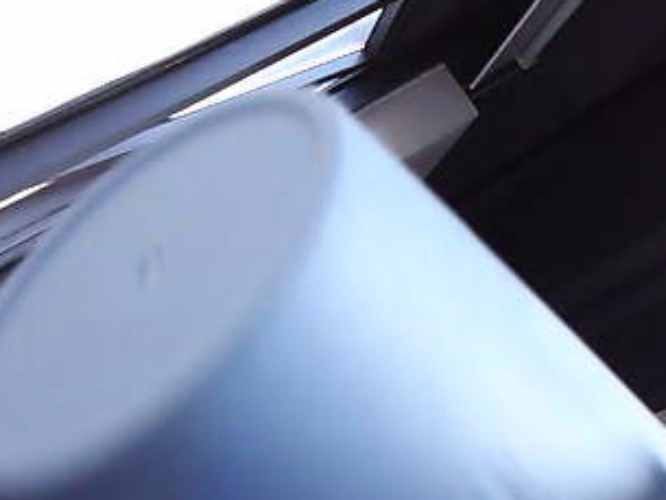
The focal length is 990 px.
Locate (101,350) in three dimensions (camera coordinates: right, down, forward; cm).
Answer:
(-2.5, 1.1, 11.1)

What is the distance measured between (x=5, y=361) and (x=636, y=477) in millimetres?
76

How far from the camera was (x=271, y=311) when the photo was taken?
0.335ft

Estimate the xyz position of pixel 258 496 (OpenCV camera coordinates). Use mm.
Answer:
(-8, 26, 103)

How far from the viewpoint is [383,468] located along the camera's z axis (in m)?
0.10

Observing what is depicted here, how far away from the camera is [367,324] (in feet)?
0.35

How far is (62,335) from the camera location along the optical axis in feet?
0.39

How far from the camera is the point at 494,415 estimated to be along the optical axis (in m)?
0.11

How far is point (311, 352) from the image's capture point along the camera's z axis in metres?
0.10

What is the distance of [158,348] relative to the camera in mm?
106

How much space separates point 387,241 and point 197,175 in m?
0.03

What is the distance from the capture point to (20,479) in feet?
0.34

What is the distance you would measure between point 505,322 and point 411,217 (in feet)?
0.06

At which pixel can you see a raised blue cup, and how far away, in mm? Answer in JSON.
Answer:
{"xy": [330, 461], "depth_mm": 103}
